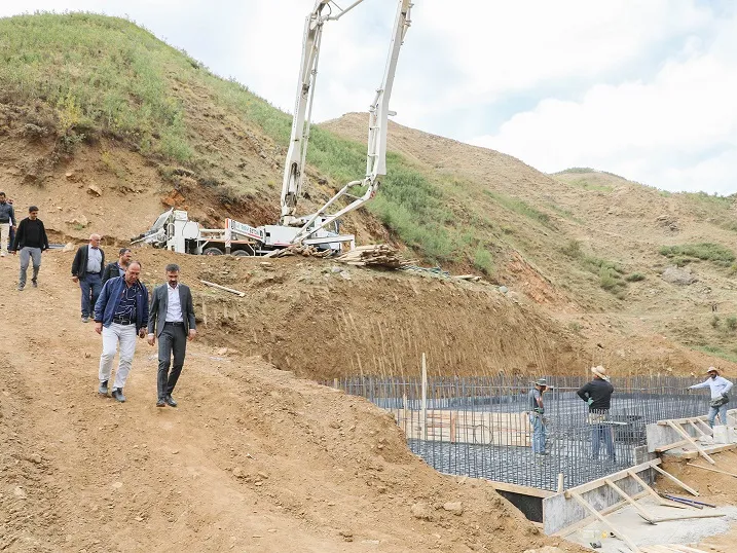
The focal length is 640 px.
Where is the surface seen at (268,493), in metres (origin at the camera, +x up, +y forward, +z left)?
(-1.90, 5.57, 0.87)

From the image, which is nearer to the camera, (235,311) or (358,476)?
(358,476)

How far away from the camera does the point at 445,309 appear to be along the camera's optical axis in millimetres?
18918

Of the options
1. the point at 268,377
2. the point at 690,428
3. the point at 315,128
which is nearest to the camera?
the point at 268,377

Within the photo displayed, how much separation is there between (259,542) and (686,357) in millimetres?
23775

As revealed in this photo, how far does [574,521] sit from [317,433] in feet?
10.9

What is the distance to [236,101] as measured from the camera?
3081 cm

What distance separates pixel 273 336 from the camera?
1392 centimetres

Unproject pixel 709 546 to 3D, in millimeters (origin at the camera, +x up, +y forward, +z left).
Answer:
(-3166, 7512, -4003)

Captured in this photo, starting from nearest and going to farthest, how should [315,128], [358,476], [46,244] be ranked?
[358,476]
[46,244]
[315,128]

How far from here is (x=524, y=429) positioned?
1053 cm

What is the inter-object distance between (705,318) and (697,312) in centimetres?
198

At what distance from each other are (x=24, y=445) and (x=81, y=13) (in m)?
32.7

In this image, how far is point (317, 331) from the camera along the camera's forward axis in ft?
48.8

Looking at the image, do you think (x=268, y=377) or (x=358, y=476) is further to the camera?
(x=268, y=377)

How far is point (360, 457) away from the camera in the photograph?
258 inches

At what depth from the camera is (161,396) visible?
6755 mm

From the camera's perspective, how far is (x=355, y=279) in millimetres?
16748

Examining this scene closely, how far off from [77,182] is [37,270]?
9.65 m

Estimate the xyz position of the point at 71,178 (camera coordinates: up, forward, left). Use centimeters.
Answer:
(299, 1941, 905)

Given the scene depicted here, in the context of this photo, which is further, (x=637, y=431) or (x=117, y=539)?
(x=637, y=431)

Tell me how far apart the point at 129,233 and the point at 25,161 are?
13.1 ft

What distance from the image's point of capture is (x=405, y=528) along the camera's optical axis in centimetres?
544
